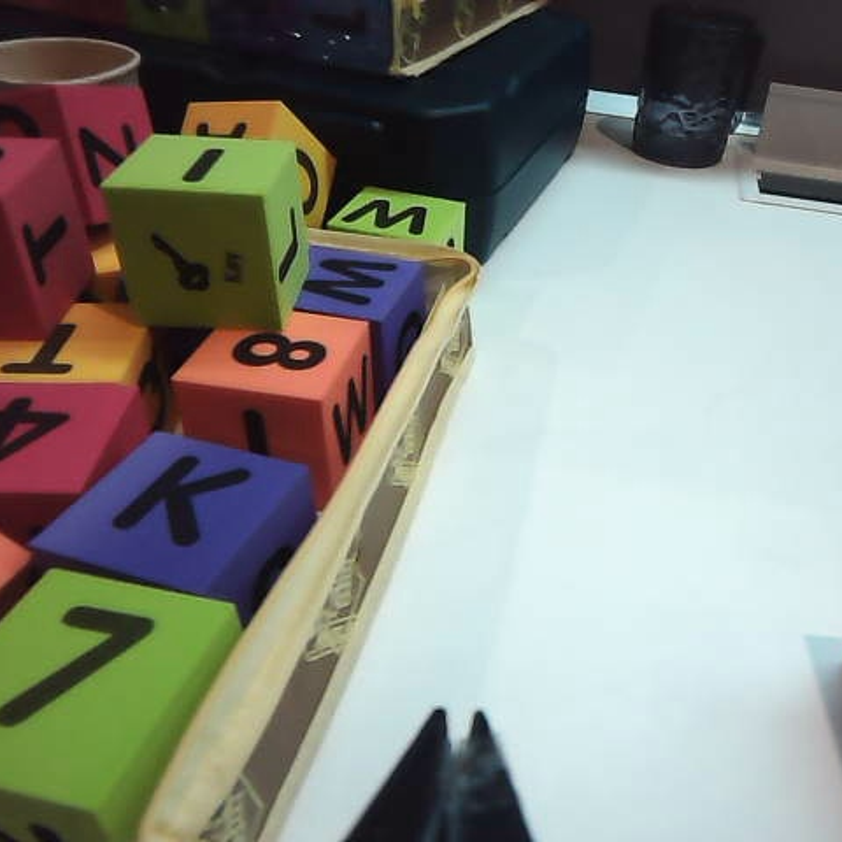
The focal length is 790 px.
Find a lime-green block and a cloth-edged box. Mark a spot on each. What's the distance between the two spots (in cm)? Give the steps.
Lime-green block: pixel (206, 230), depth ≈ 25.7 cm
Cloth-edged box: pixel (335, 581), depth ≈ 21.2 cm
Gap in the image plane ≈ 11.6 cm
Depth gap = 25.7 - 21.2 = 4.5 cm
Total distance = sqrt(gap in the image plane^2 + depth gap^2) = sqrt(11.6^2 + 4.5^2) = 12.4 cm
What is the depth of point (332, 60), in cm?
40.1
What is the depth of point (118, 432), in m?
0.238
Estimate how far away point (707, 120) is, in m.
0.597
